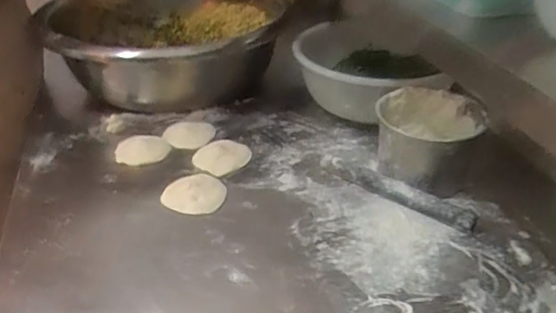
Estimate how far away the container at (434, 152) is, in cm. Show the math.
Edges: (378, 126), (488, 126)
Physical size ≈ 16.4 cm
Size in pixels = 488 − 378 = 110 px
Focal length ≈ 520 px
Depth = focal length × physical size / size in pixels = 520 × 16.4 / 110 = 77.5 cm
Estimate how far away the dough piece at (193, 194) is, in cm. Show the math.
Edges: (160, 195), (226, 195)
Physical size ≈ 9.7 cm
Size in pixels = 226 − 160 = 66 px
Depth = focal length × physical size / size in pixels = 520 × 9.7 / 66 = 76.4 cm
